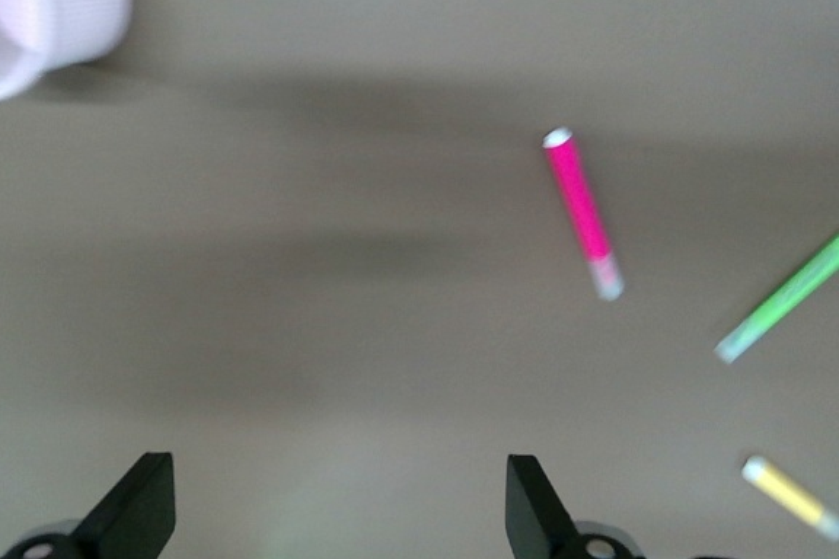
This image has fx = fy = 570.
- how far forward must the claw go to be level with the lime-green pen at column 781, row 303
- 9.7 inches
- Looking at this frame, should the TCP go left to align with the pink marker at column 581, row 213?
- No
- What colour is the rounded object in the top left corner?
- White, with a slight purple tint
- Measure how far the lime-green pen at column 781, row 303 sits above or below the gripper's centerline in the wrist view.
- Up by 0.2 inches
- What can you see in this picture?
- Three colourful pen-like sticks, one pink, one green and one yellow, lie on a greyish surface, with part of a white rounded object in the top left corner and two black gripper fingers at the bottom edge.
